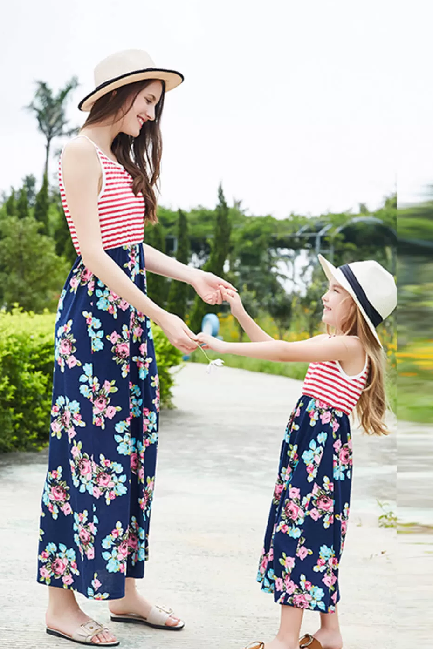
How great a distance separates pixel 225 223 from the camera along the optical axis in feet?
46.2

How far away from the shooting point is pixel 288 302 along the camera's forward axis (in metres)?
13.9

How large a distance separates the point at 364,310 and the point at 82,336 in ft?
2.44

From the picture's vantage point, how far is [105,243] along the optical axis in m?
2.27

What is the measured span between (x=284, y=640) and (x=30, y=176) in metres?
14.2

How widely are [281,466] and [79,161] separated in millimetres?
959

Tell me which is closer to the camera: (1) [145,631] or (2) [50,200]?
(1) [145,631]

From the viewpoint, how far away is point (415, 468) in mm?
1132

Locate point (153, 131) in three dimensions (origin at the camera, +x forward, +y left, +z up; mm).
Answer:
(2387, 179, 548)

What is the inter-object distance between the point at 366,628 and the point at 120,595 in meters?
0.76

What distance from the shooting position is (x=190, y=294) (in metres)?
14.3

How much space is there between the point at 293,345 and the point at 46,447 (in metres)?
3.55

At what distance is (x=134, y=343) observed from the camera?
7.59 ft

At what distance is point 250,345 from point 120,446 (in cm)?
47

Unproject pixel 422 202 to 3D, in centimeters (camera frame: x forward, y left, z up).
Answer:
(114, -28, 17)

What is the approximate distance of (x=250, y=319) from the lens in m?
2.42

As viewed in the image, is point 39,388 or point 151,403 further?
point 39,388

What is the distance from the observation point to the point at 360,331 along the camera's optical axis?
85.1 inches

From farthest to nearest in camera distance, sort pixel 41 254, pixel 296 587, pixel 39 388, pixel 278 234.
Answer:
1. pixel 278 234
2. pixel 41 254
3. pixel 39 388
4. pixel 296 587

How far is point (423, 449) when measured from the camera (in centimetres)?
113

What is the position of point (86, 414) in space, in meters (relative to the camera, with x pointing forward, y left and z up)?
(2.23, 0.34, -0.24)

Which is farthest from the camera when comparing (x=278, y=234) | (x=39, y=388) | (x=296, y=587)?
(x=278, y=234)

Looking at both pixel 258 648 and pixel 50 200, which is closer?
pixel 258 648
